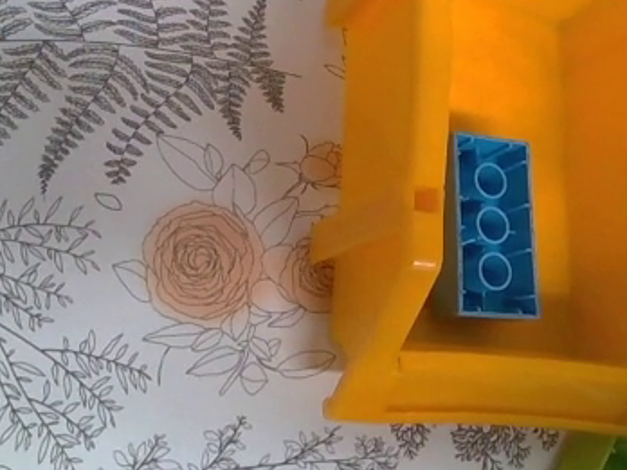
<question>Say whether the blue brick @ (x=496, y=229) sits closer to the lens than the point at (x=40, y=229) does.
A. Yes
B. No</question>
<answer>B</answer>
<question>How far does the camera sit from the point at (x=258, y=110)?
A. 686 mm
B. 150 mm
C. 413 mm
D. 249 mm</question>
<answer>D</answer>
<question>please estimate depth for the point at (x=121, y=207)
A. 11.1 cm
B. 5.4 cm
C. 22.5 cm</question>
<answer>C</answer>
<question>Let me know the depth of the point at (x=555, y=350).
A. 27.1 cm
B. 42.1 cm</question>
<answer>A</answer>
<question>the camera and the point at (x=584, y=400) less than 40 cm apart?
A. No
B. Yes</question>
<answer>B</answer>
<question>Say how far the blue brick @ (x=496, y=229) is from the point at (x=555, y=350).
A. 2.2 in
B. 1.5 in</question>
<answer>A</answer>
